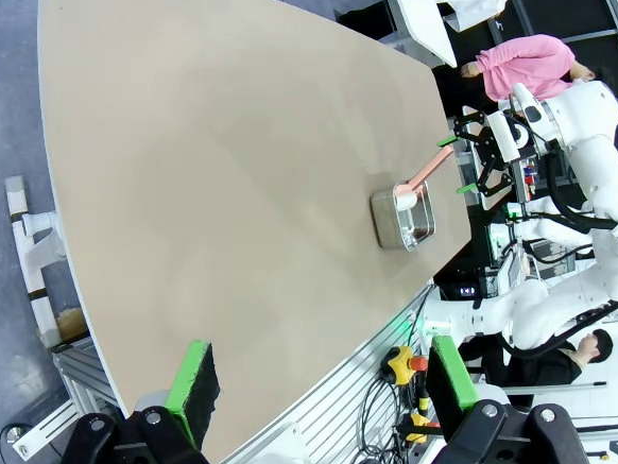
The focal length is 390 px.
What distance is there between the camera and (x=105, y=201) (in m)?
0.32

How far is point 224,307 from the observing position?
0.41 m

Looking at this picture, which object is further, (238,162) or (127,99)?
(238,162)

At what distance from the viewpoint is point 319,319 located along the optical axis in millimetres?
541

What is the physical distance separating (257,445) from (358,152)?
546 mm

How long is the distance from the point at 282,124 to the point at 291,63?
122 millimetres

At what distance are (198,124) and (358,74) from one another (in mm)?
445

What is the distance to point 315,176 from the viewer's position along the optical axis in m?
0.58

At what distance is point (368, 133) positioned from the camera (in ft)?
2.43

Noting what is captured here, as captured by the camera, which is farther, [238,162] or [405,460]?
[405,460]

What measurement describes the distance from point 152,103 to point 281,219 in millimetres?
224

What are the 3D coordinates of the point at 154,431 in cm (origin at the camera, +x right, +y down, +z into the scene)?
(-4.2, 5.3, 8.8)

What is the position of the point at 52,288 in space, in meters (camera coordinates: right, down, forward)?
(-0.813, 0.173, 1.026)

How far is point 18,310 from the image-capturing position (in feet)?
3.02

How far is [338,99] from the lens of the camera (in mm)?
670

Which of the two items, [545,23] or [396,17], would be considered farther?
[545,23]

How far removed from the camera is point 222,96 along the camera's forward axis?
455 mm
